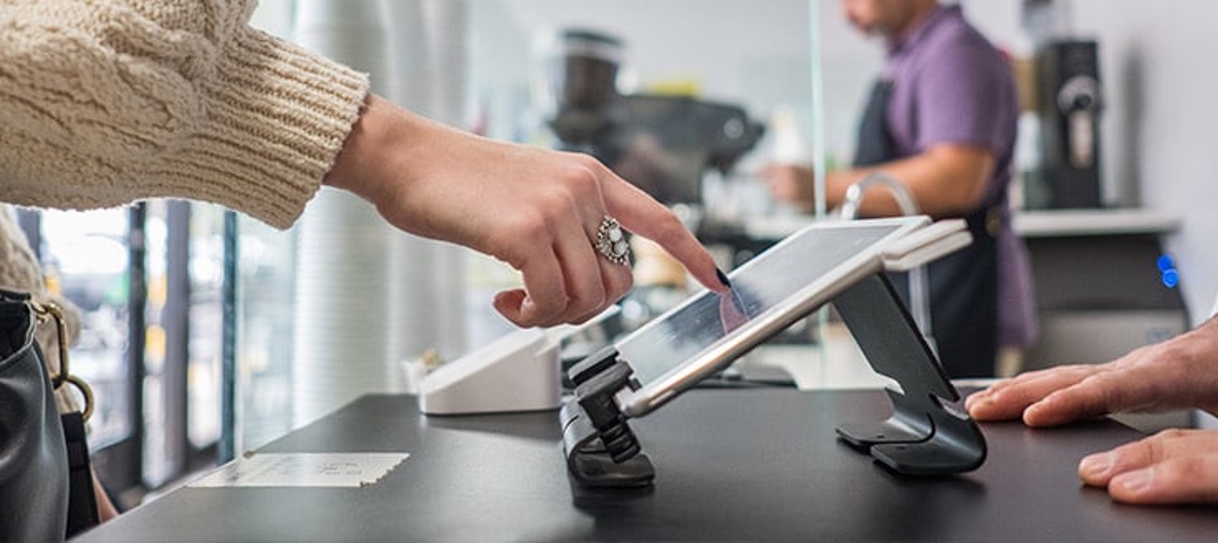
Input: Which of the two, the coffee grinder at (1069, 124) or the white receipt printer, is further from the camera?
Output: coffee grinder
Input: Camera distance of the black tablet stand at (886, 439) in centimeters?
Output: 109.5
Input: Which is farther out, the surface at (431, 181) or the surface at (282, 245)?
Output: surface at (282, 245)
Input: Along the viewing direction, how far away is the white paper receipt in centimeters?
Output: 105.0
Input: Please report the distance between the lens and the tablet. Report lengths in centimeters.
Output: 99.9
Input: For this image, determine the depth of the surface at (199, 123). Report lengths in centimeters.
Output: 106.3
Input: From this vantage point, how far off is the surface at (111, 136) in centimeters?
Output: 102.3
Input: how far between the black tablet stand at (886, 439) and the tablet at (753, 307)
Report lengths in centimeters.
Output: 15.6
